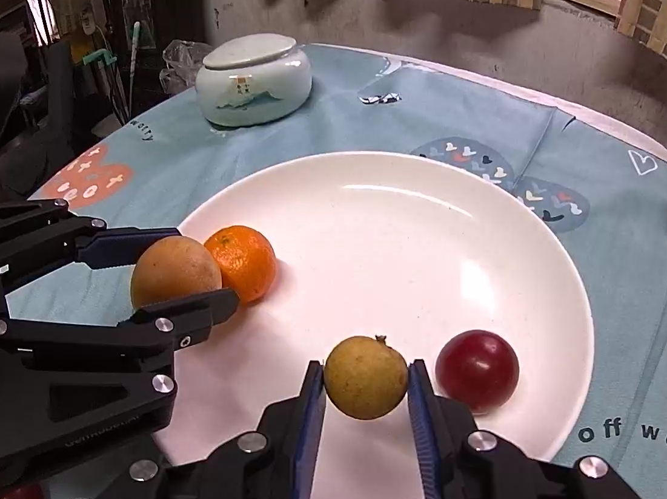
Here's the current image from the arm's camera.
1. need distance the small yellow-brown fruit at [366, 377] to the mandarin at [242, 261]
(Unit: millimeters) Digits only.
118
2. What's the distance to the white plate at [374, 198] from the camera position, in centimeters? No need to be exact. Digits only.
27
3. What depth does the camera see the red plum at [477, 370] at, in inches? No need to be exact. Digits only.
6
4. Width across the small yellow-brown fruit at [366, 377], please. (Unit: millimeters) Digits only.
25
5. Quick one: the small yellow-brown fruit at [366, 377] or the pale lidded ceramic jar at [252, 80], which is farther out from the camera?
pale lidded ceramic jar
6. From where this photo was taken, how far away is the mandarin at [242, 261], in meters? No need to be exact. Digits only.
0.19
